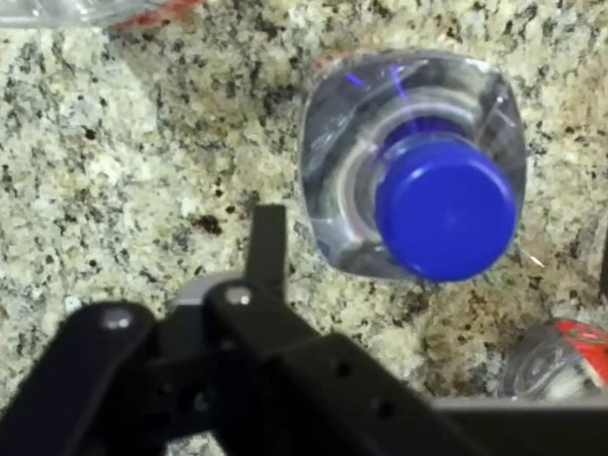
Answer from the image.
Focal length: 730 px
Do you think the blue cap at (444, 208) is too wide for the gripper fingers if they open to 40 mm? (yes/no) No.
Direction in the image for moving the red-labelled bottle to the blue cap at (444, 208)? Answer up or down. up
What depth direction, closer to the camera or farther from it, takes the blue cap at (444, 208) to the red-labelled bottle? farther
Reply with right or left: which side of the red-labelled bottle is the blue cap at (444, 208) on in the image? left
